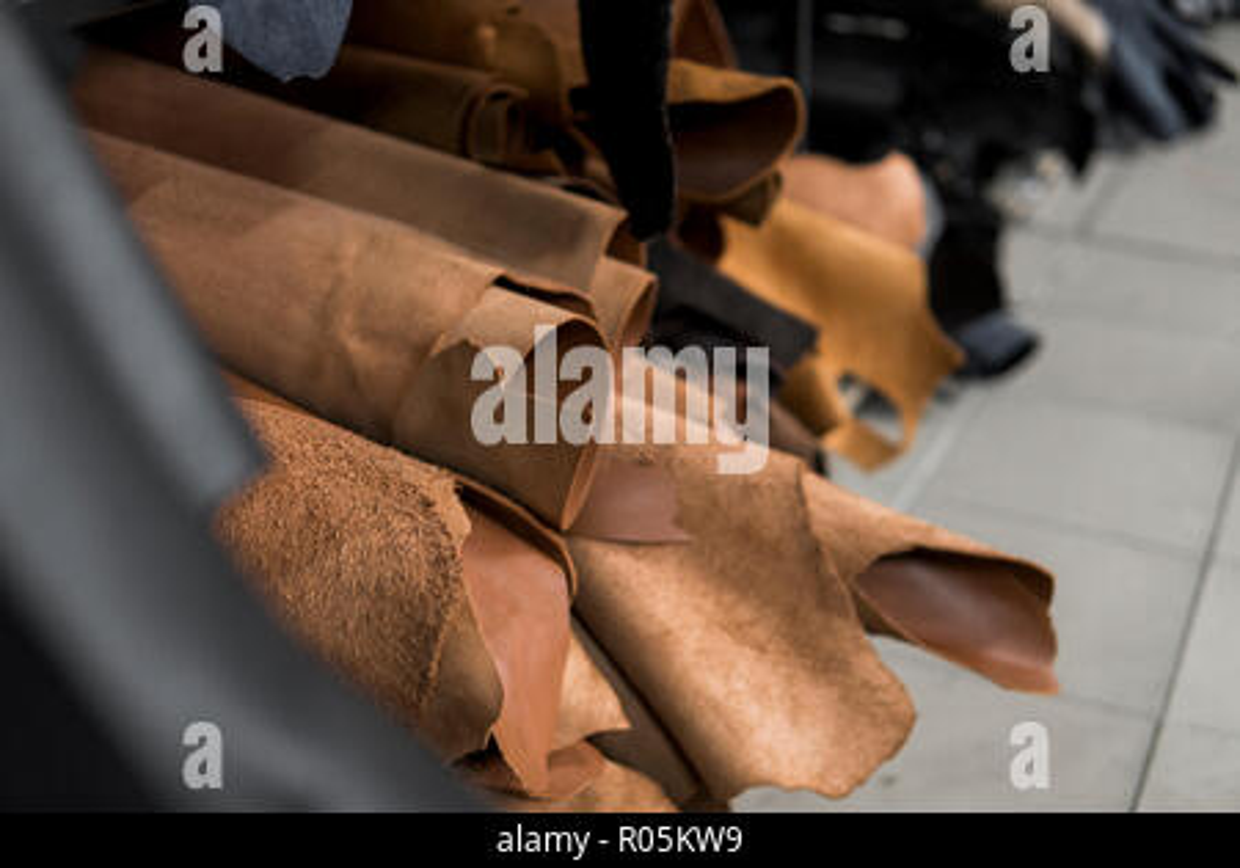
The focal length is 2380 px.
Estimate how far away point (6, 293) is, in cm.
122.7
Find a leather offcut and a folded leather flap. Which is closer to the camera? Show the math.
Leather offcut: at (406, 588), depth ≈ 167.7 cm
Folded leather flap: at (745, 632), depth ≈ 193.4 cm
Depths: 167.7 < 193.4
Closer: leather offcut
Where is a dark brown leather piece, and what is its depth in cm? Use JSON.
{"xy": [941, 588], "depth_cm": 196.6}
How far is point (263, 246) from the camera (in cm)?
191.6
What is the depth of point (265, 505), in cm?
171.5
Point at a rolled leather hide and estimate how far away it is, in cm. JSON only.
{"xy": [356, 318], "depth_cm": 185.9}
